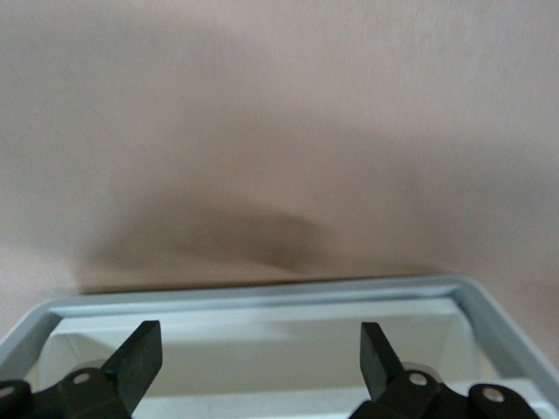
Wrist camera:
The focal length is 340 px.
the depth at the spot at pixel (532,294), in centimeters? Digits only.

22.5

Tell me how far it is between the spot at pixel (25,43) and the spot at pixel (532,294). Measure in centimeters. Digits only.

32.6

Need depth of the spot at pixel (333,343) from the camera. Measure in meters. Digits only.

0.216

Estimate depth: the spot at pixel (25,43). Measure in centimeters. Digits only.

16.0

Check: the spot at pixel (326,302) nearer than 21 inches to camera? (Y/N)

Y.

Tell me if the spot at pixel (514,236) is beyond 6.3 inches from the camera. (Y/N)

Y.

